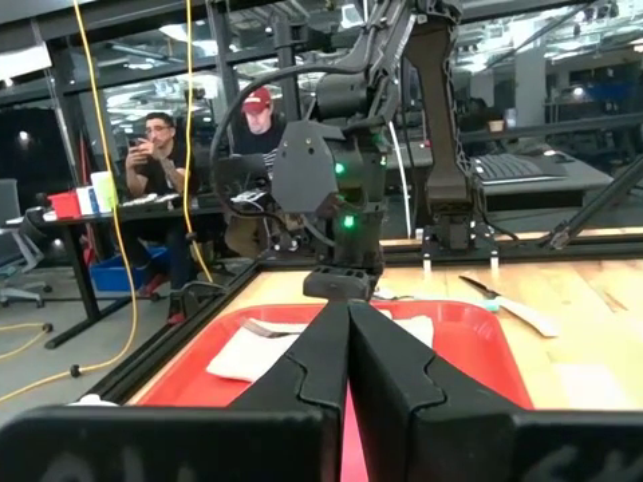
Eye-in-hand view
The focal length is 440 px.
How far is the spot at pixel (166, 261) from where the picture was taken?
About 11.3 feet.

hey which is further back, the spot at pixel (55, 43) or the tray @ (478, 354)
The spot at pixel (55, 43).

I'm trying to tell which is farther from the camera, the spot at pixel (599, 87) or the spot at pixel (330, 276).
The spot at pixel (599, 87).

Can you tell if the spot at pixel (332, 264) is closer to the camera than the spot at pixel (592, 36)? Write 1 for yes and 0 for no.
1

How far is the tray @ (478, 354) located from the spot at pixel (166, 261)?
About 10.8 feet.

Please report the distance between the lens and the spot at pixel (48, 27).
About 12.5 feet.

